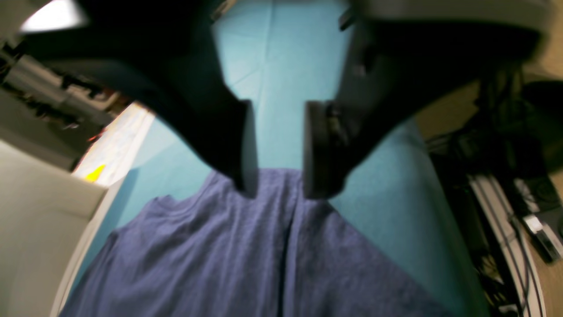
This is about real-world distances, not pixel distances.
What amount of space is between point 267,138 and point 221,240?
13.7cm

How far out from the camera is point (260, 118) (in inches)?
13.50

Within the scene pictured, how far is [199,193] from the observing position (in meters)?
0.346

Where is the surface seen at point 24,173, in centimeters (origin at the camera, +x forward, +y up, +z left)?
(54.5, -3.4, 60.3)

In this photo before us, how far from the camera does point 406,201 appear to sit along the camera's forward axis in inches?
6.42

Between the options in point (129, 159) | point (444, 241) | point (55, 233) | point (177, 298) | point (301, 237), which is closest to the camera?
point (444, 241)

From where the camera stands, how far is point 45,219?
0.556 meters

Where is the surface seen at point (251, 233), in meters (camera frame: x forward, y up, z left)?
(0.234, -0.075, 0.029)

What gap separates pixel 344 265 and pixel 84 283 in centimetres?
54.8

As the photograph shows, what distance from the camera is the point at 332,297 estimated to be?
16.0 centimetres

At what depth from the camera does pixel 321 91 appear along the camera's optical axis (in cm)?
28.2

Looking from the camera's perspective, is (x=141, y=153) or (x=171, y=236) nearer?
(x=171, y=236)

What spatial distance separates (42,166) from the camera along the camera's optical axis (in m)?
0.581

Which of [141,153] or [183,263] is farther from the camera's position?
[141,153]

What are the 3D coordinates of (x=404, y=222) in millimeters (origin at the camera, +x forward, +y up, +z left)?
(158, -43, -83)

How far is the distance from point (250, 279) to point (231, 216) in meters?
0.078

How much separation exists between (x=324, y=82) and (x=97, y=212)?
0.716 metres

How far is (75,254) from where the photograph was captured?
0.587 metres

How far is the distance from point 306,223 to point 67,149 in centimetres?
338.9

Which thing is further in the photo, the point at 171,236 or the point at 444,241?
the point at 171,236

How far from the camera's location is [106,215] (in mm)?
596

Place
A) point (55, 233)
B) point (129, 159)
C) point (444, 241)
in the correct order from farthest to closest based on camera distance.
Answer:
point (129, 159)
point (55, 233)
point (444, 241)

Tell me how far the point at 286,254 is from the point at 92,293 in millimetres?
439
